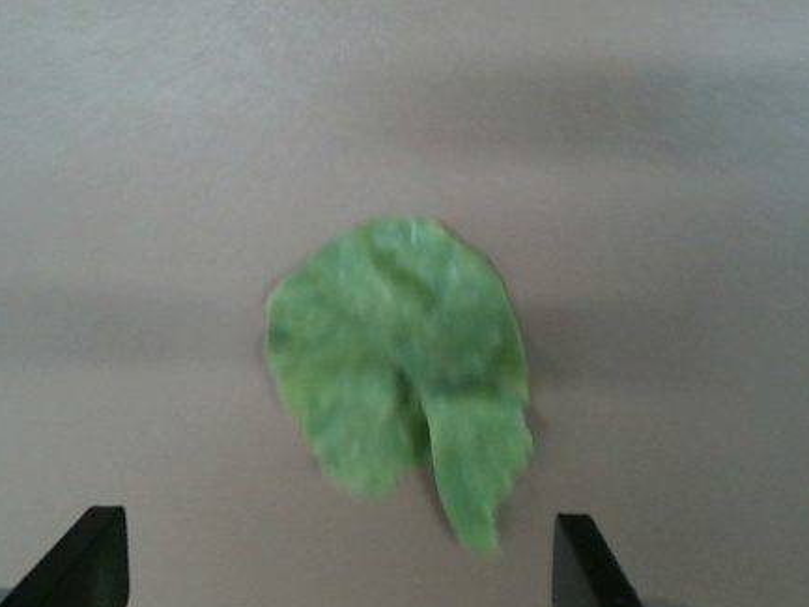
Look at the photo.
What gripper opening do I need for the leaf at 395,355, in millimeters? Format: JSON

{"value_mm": 96}

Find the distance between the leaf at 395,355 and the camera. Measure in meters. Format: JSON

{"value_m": 0.295}

